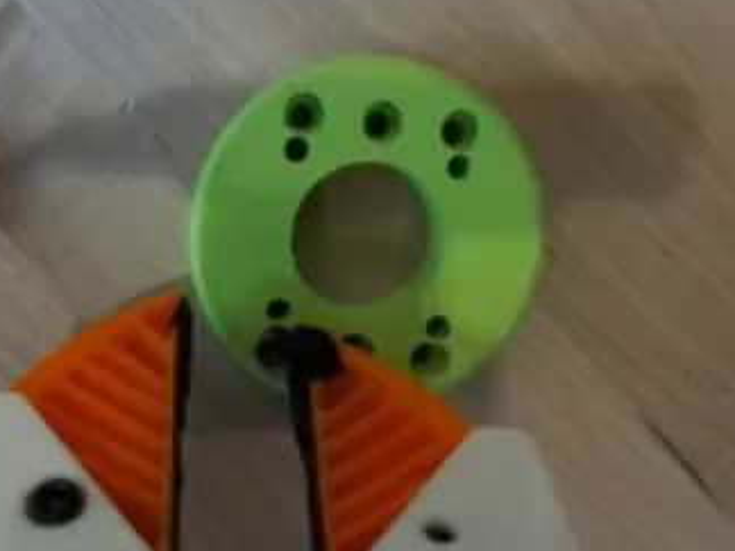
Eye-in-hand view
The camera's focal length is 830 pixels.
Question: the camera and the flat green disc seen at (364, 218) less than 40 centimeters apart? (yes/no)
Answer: yes

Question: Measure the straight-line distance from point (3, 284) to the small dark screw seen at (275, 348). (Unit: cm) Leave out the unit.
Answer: 7.7

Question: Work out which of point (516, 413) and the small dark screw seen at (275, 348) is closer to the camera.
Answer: small dark screw seen at (275, 348)

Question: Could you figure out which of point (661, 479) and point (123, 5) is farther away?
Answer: point (661, 479)

